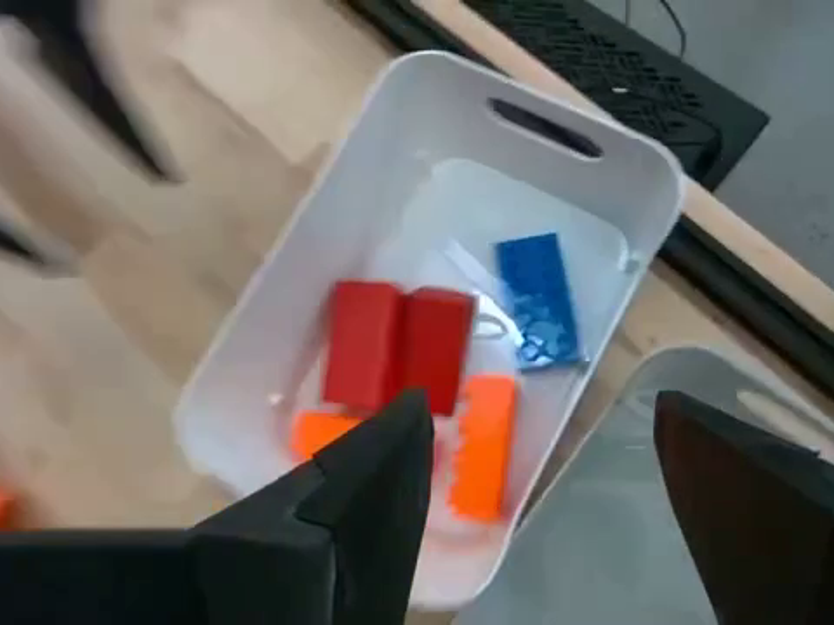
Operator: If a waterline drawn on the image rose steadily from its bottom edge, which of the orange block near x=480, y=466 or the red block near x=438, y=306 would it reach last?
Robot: the red block
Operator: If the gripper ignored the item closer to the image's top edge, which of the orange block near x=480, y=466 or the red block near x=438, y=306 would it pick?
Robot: the orange block
